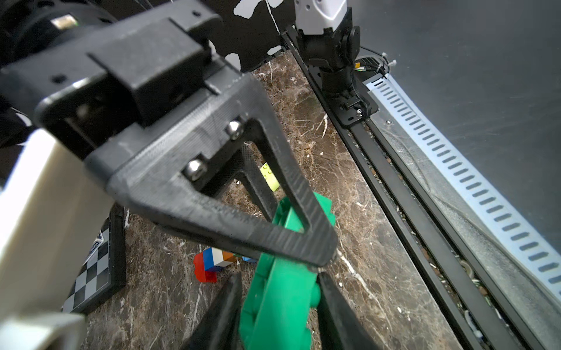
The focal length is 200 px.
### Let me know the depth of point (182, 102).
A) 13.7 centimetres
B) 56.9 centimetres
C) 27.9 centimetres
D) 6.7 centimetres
D) 6.7 centimetres

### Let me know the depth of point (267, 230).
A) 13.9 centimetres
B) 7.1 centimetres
B) 7.1 centimetres

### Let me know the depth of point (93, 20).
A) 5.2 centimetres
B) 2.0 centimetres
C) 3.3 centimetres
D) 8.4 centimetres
D) 8.4 centimetres

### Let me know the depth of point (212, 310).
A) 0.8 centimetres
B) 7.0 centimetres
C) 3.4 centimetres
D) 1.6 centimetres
B) 7.0 centimetres

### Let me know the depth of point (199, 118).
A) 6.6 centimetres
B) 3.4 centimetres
A) 6.6 centimetres

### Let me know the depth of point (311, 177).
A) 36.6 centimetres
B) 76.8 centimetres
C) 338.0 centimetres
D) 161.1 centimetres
A) 36.6 centimetres

